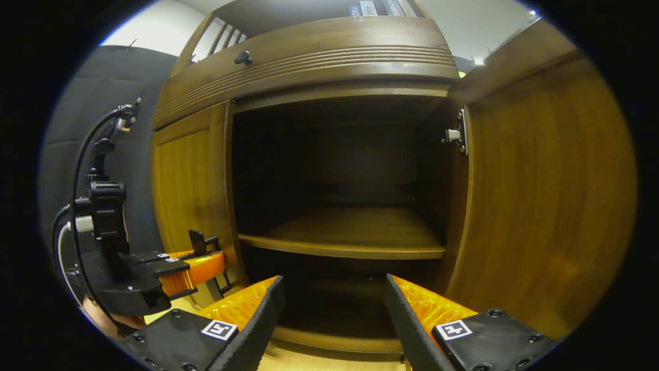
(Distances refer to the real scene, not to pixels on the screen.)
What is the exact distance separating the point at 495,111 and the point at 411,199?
0.449 m

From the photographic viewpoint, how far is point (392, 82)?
0.645 feet

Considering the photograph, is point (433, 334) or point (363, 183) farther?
point (363, 183)

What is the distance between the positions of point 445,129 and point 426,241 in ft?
0.570

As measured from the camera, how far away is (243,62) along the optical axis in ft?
0.713

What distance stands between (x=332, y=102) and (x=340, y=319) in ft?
1.689

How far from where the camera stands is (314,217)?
0.407 meters

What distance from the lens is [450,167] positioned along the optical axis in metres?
0.213

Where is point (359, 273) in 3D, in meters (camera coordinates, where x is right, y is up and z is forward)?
(0.094, -0.324, 0.589)

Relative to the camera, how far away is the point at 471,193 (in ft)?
0.512

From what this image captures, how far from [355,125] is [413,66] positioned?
0.364 metres

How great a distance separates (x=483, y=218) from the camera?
0.440 feet

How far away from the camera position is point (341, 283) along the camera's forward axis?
1.811ft

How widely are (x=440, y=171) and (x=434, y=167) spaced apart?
0.039 metres

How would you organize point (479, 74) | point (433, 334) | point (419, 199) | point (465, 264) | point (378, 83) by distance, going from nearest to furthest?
point (433, 334)
point (479, 74)
point (465, 264)
point (378, 83)
point (419, 199)

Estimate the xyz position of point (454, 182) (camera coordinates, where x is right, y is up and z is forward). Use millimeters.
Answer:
(143, 6, 199)

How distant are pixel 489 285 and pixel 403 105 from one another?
27.6 cm

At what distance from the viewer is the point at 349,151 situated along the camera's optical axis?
56.1cm

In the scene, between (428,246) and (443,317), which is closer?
(443,317)

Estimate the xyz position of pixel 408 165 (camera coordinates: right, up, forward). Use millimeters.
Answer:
(219, 64, 525)

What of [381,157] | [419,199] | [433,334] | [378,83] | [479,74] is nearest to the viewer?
[433,334]

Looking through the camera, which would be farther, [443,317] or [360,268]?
[360,268]

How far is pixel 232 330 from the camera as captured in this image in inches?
2.43
